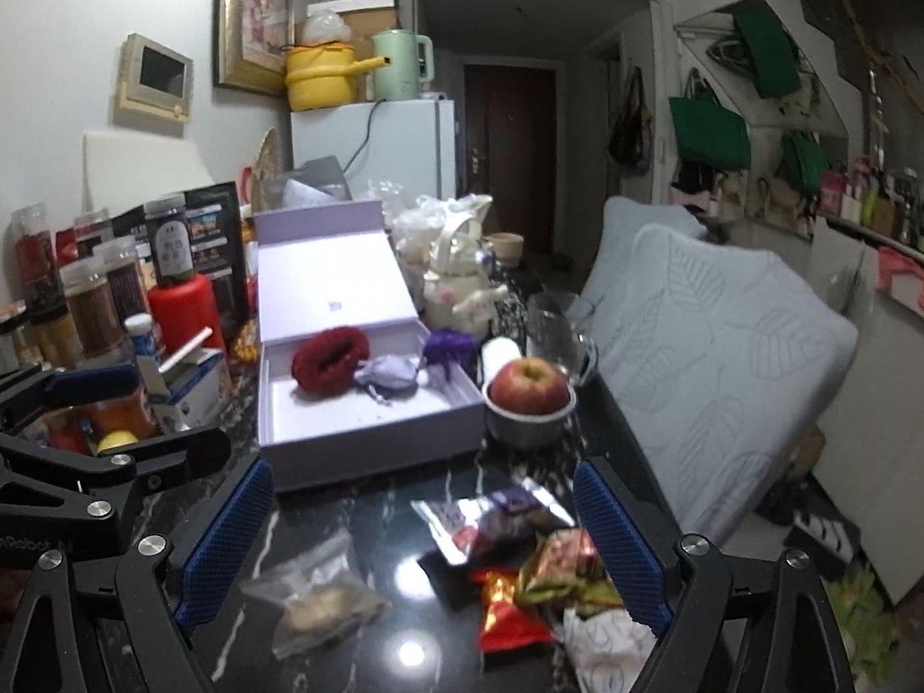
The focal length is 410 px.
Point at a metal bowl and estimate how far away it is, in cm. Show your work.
Pixel: (522, 433)
Opposite edges: (486, 418), (568, 418)
Span in pixels = 568 - 486 = 82 px
Actual span ≈ 8.2 cm
Depth = focal length × actual span / span in pixels = 410 × 8.2 / 82 = 41.0 cm
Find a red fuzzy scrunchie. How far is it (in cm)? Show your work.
Pixel: (327, 361)
Opposite edges: (298, 384), (368, 339)
Span in pixels = √((368 - 298)² + (384 - 339)²) = 83 px
Actual span ≈ 10.7 cm
Depth = focal length × actual span / span in pixels = 410 × 10.7 / 83 = 52.9 cm
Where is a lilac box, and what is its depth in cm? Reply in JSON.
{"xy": [327, 262], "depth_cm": 63.7}
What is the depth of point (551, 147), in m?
3.57
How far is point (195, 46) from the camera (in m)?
0.65
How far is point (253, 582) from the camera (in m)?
0.26
